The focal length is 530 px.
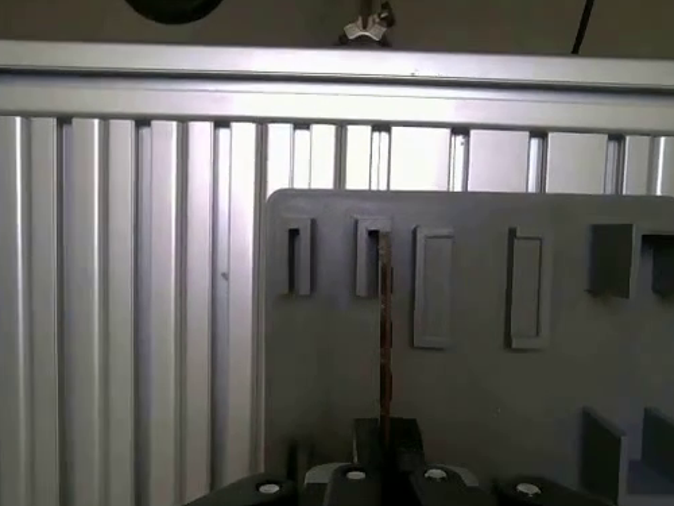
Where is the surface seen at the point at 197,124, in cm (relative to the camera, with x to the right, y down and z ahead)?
(-6.9, -6.3, 26.6)

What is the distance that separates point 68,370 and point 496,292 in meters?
0.221

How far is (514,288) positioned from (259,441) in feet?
0.490

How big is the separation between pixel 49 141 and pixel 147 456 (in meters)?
0.168

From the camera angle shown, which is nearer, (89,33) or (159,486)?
(159,486)

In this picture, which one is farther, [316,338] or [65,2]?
[65,2]

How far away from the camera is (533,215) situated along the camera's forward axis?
0.257 meters

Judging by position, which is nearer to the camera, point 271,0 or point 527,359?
point 527,359

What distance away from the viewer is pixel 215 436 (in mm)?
272

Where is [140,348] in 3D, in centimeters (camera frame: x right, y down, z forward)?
(-10.0, 4.9, 27.1)

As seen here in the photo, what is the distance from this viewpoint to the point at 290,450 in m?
0.261

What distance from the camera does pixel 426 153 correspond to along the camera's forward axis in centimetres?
26.6

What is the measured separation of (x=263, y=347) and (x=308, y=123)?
0.375 feet

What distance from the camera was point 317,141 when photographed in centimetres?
26.6

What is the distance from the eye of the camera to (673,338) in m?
0.261

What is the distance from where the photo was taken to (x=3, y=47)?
10.34 inches

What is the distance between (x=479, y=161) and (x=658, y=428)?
15.5 cm

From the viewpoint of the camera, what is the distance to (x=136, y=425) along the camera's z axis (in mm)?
272

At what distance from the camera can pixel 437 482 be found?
116 mm

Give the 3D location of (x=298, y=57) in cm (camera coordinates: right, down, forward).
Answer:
(-1.9, -9.5, 26.3)

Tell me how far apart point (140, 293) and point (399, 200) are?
5.44 inches
